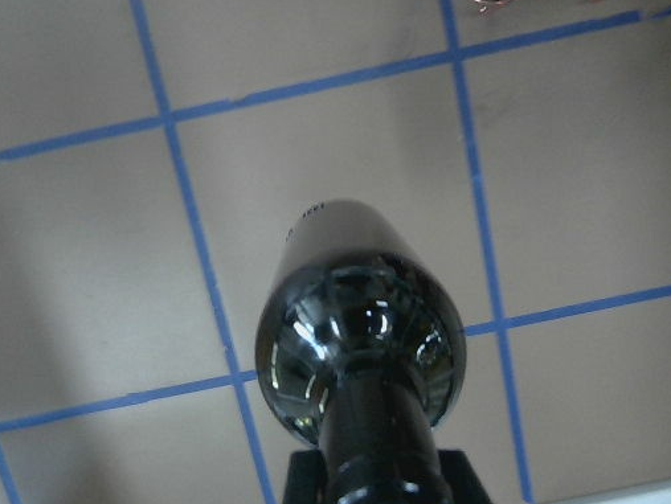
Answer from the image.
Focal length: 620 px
Which is more close to camera, the point at 278,311 or the point at 669,262?
Answer:
Of the point at 278,311 and the point at 669,262, the shallower in depth is the point at 278,311.
Depth to the point at 507,299, please.
Answer:
The point at 507,299 appears at a camera distance of 550 millimetres.
Depth comparison between the point at 60,191 and the point at 309,361: which is farther?
Answer:
In terms of distance to the camera, between the point at 60,191 and the point at 309,361 the larger belongs to the point at 60,191.
Estimate how far the point at 309,361 lies from the point at 669,262 in the physical scene.
Answer:
The direct distance between the point at 669,262 and the point at 309,361 works out to 468 millimetres.
How far is the point at 467,382 from me, looking through this camera?
Answer:
The distance between the lens and the point at 467,382 is 566 millimetres.
